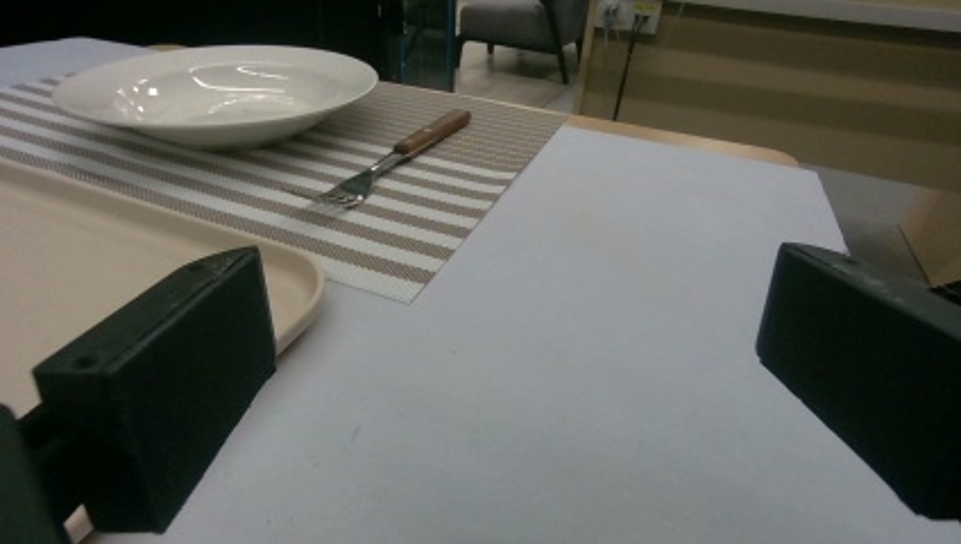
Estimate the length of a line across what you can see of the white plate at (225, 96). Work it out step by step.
True size ≈ 19.0 cm
Opposite edges: (53, 97), (361, 97)
Apparent size = 361 − 53 = 308 px
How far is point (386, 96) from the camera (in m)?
0.46
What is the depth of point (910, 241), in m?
1.80
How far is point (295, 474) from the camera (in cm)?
14.9
